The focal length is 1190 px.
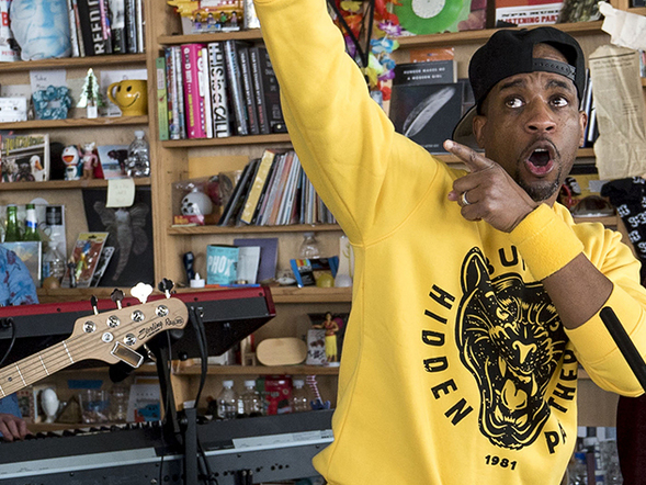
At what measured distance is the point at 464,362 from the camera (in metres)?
1.54

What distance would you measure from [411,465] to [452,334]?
0.18 metres

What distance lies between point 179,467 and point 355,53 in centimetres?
124

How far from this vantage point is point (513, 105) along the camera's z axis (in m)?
1.59

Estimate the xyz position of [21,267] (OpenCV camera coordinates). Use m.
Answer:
(-0.94, 0.08, 3.82)

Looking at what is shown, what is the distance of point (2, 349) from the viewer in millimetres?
2908

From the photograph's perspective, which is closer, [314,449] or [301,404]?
[314,449]

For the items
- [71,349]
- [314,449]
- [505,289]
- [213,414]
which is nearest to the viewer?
[505,289]

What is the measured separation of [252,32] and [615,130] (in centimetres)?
125

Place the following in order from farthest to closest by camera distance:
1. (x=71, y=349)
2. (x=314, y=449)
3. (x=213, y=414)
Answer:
1. (x=213, y=414)
2. (x=314, y=449)
3. (x=71, y=349)

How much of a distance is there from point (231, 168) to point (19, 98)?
861mm

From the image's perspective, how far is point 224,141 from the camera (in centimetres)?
406

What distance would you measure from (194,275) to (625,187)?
1.54 m

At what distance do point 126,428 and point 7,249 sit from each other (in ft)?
3.60

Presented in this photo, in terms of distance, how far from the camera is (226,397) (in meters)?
4.17

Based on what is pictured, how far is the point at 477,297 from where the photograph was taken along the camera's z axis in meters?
1.57

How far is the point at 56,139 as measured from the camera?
4.46 metres

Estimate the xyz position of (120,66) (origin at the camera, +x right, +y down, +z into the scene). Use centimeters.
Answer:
(-72, -63, 431)

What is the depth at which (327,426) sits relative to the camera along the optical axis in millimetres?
3182

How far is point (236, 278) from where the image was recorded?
4155 millimetres

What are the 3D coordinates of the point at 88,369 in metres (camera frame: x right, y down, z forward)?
(-0.77, 0.41, 3.98)

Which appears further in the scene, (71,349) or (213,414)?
(213,414)
